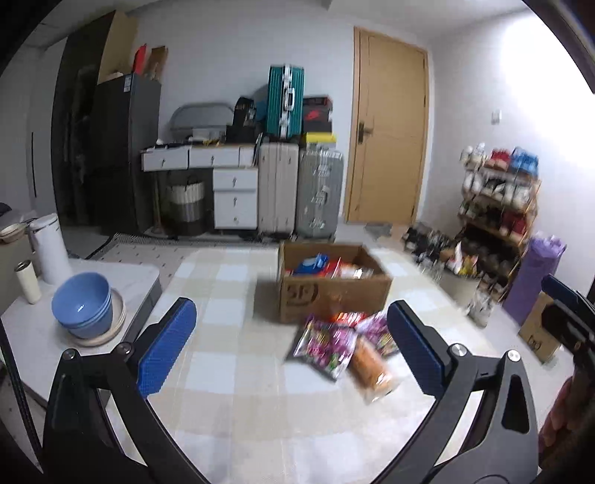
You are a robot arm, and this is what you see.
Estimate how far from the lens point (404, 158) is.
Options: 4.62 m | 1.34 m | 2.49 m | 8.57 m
2.49 m
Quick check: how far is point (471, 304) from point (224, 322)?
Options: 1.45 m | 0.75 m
1.45 m
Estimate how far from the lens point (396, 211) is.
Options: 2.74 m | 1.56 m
2.74 m
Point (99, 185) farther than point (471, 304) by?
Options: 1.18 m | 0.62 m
0.62 m
